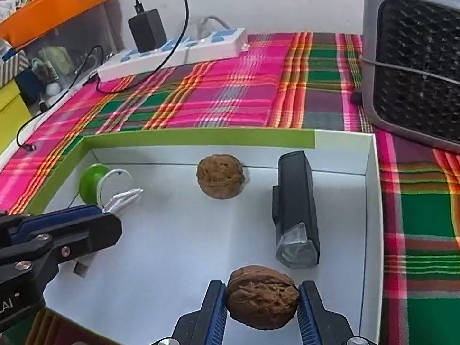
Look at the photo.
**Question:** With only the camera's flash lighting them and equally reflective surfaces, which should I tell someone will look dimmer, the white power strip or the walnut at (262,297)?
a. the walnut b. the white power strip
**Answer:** b.

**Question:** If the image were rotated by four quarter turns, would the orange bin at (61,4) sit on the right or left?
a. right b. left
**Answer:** b.

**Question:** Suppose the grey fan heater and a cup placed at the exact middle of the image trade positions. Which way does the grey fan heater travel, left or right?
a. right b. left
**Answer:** b.

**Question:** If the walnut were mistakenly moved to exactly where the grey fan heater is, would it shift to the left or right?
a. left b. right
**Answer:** b.

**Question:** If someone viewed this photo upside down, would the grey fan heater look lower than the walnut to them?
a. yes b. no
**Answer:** a.

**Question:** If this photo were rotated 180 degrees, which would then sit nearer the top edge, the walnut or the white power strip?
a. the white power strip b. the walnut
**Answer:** b.

